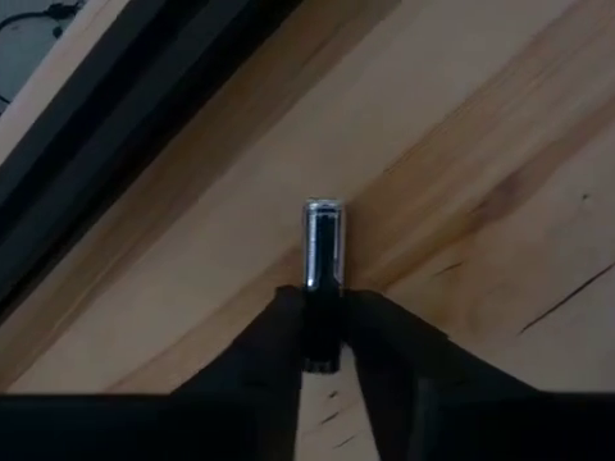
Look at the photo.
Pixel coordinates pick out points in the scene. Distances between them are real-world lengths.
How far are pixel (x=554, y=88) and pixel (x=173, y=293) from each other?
roughly 9.8 centimeters
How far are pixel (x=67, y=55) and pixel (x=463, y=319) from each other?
roughly 11.5 centimeters
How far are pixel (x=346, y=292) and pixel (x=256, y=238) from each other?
roughly 2.5 centimeters
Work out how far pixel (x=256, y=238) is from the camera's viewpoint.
roughly 10.1 centimeters
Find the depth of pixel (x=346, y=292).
roughly 9.9 centimeters
